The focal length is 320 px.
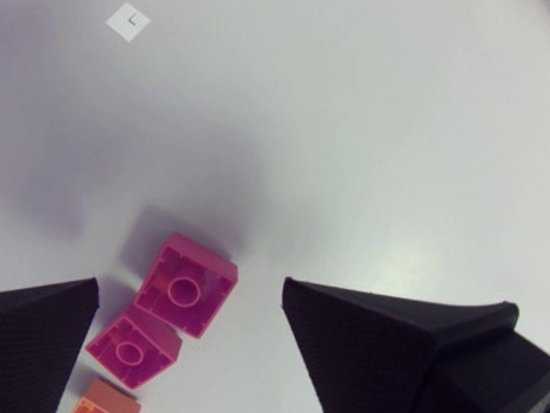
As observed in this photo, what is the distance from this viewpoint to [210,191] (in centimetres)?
13.5

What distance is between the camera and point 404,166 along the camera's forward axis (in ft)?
0.473

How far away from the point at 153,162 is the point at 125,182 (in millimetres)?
16

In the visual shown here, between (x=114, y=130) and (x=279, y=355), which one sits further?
(x=279, y=355)

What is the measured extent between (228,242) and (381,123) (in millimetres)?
90

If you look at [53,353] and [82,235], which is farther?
[82,235]

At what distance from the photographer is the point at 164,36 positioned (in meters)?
0.123

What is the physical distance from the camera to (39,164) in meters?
0.122

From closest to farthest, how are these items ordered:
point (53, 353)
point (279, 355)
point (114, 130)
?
point (53, 353) < point (114, 130) < point (279, 355)

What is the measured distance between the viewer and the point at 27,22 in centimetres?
11.0

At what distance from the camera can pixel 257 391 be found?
0.152 m

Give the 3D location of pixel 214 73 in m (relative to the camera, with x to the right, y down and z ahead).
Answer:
(-0.024, -0.058, 0.128)

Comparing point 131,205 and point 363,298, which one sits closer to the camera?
point 363,298

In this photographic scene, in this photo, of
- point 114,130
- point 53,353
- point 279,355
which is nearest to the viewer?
point 53,353

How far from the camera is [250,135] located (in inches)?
5.26

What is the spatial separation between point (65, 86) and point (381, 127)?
15.1cm

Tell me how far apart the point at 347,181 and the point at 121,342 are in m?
0.124

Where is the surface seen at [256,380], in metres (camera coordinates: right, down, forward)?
(-0.005, 0.092, 0.150)

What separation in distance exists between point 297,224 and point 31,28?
17.3 cm

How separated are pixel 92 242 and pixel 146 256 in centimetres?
2.8

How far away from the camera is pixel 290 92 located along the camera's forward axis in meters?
0.133

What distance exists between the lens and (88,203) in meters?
0.128

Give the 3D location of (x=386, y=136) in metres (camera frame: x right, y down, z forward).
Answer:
(0.054, -0.032, 0.141)
